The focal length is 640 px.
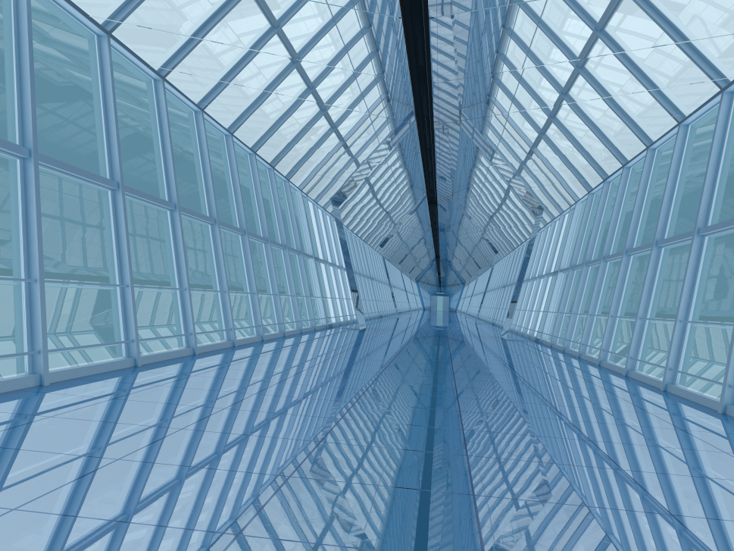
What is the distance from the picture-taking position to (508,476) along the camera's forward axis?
4.40 metres

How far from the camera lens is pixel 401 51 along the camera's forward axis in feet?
21.9

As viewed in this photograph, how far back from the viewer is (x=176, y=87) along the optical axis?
11.4 m

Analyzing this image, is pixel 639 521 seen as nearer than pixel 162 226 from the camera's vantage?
Yes

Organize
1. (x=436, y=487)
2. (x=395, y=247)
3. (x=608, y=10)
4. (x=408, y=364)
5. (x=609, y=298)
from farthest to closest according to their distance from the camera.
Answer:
(x=395, y=247)
(x=609, y=298)
(x=408, y=364)
(x=608, y=10)
(x=436, y=487)

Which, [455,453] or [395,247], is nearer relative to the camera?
[455,453]

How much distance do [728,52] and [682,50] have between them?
85cm

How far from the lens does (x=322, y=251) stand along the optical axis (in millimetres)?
23181

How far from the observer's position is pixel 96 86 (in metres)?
38.2

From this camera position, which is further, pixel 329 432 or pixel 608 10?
pixel 608 10

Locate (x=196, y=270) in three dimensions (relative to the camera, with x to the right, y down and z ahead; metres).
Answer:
(-7.58, -0.25, 29.72)

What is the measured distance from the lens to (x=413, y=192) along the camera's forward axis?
16.6 metres

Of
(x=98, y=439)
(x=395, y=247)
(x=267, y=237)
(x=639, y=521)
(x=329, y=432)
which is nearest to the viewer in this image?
(x=639, y=521)

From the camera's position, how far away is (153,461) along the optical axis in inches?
164

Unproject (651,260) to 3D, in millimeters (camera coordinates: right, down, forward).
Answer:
(5068, -284, 11857)

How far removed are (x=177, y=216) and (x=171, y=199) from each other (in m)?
0.31

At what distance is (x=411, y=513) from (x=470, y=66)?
519 cm

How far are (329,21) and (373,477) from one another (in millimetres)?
4290

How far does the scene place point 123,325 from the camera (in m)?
8.62

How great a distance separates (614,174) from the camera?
660 inches

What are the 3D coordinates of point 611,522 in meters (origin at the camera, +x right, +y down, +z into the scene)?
(1.19, 1.14, 3.62)

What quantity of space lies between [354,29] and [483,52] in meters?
1.53

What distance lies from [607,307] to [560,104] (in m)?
19.3
